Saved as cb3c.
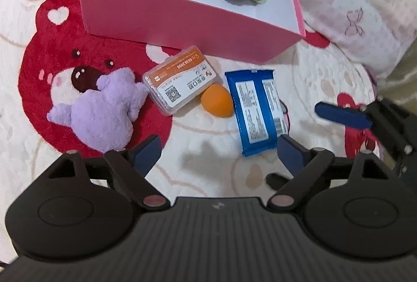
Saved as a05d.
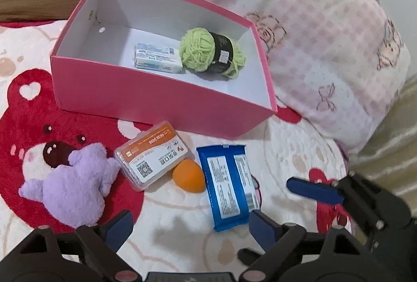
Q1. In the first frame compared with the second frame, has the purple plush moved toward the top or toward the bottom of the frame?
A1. toward the top

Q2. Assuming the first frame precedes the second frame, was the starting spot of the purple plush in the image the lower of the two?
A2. no

